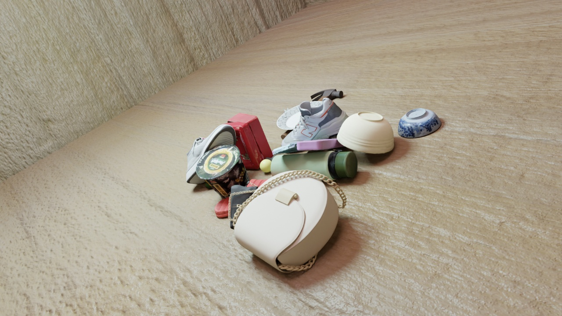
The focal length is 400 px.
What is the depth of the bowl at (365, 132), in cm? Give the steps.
Edges: (337, 133), (393, 134)
Real size ≈ 14.8 cm
Apparent size = sqrt((393 - 337)^2 + (134 - 133)^2) = 56 px
Depth = focal length * real size / apparent size = 400 * 14.8 / 56 = 105.7 cm
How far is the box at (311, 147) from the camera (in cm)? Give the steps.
Edges: (272, 151), (342, 145)
Real size ≈ 19.4 cm
Apparent size = sqrt((342 - 272)^2 + (151 - 145)^2) = 70 px
Depth = focal length * real size / apparent size = 400 * 19.4 / 70 = 110.9 cm
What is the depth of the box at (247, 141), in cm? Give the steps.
Edges: (236, 114), (258, 168)
Real size ≈ 18.7 cm
Apparent size = sqrt((258 - 236)^2 + (168 - 114)^2) = 58 px
Depth = focal length * real size / apparent size = 400 * 18.7 / 58 = 129.0 cm
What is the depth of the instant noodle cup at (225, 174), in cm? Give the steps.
Edges: (202, 155), (228, 196)
Real size ≈ 14.1 cm
Apparent size = sqrt((228 - 202)^2 + (196 - 155)^2) = 49 px
Depth = focal length * real size / apparent size = 400 * 14.1 / 49 = 115.1 cm
